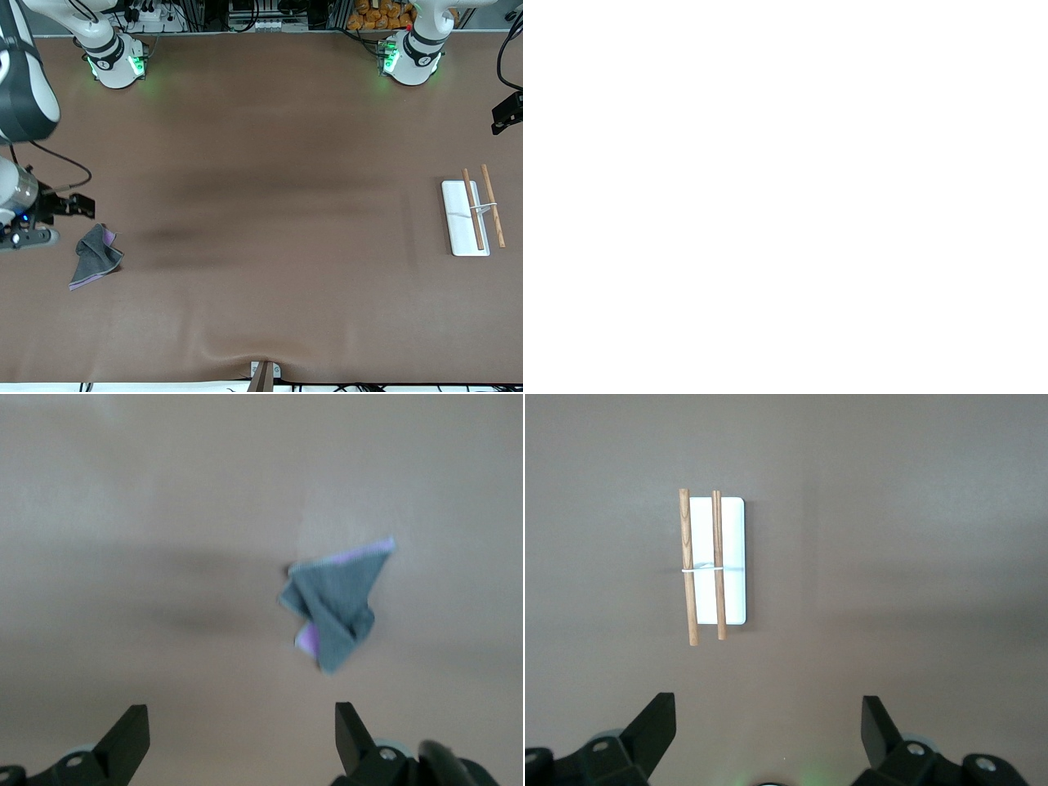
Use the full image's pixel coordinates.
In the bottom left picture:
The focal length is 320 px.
> Should the TCP slide left or right to align with the towel near (x=334, y=604)?
right
> How far forward of the tool tip is the towel near (x=334, y=604), along the tool axis, in centimeters?
25.5 cm
> Hand frame: the towel near (x=334, y=604)'s up/down offset from the tool axis, in centimeters?
1.2 cm up
